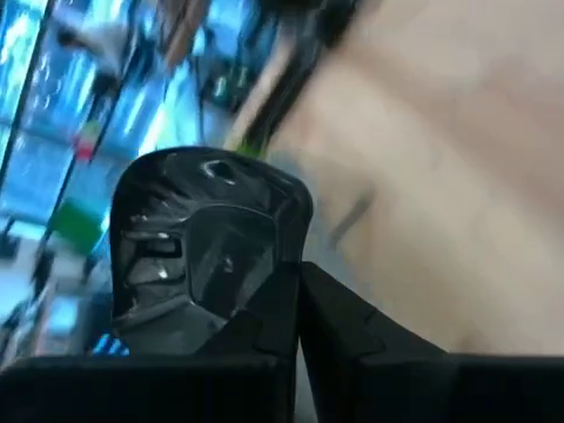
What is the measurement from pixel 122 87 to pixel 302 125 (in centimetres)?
373.6

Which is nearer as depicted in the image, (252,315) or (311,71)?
(252,315)

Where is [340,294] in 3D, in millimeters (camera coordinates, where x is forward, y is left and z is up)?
(83, -13, -18)

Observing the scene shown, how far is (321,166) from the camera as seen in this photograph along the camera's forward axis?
1.780 feet

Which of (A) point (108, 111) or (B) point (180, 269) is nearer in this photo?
(B) point (180, 269)

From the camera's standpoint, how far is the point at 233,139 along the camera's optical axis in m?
0.831

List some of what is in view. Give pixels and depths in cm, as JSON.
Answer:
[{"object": "glossy black mini plate", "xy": [203, 240], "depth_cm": 13.2}]

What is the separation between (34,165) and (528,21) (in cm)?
453.4

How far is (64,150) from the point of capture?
389.9cm

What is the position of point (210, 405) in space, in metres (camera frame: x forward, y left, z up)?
(0.036, 0.007, -0.019)

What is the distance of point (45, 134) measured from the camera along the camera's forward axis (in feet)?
12.396

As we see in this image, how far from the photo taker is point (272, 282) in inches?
3.52

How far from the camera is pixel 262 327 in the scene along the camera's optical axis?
6.7 centimetres

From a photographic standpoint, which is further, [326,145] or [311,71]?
[311,71]

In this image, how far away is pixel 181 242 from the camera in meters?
0.133

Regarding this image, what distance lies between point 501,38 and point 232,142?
1.831 feet

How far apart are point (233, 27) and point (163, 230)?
10.169 ft

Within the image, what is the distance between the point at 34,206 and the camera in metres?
4.051
